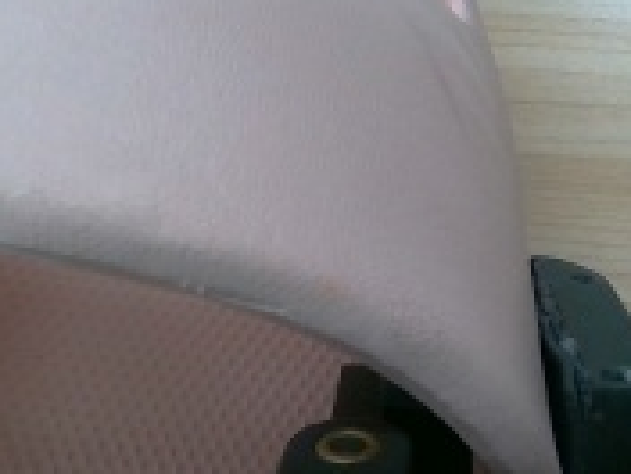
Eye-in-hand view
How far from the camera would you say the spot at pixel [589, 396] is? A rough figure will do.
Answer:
7cm
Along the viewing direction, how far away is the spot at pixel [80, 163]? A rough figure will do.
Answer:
6cm
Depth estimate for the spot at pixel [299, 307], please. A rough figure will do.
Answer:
6cm
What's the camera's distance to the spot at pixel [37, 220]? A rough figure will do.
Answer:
6cm
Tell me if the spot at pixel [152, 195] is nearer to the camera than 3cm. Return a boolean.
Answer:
false
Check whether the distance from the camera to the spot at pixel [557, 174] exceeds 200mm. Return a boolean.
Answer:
false
